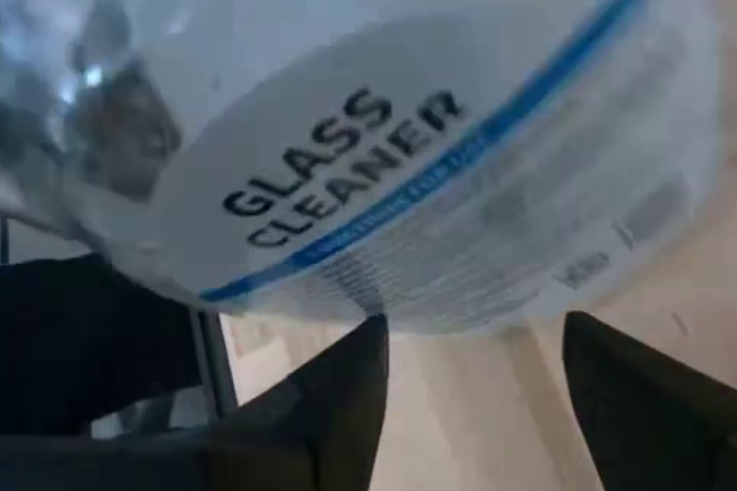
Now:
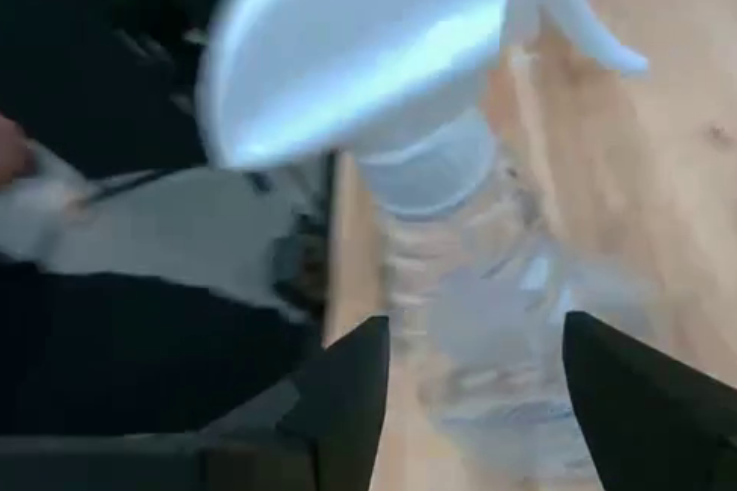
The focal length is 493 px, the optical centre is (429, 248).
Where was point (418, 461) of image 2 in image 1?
hidden
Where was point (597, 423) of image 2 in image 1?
on the gripper
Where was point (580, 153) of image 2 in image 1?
out of view
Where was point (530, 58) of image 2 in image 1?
out of view
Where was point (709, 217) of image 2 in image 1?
out of view
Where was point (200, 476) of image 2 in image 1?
on the gripper
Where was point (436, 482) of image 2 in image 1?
hidden
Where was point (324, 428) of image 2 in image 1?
on the gripper
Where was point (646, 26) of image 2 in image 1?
out of view
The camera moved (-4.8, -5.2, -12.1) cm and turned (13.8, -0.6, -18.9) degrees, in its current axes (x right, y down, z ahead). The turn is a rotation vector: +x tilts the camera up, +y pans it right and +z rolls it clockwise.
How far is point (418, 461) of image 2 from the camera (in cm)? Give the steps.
Same point in image 1: hidden, so can't triangulate
Estimated depth ≈ 30.5 cm
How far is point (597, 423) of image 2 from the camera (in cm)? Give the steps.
Same point in image 1: it moves with the camera, so can't triangulate
Estimated depth ≈ 9.0 cm
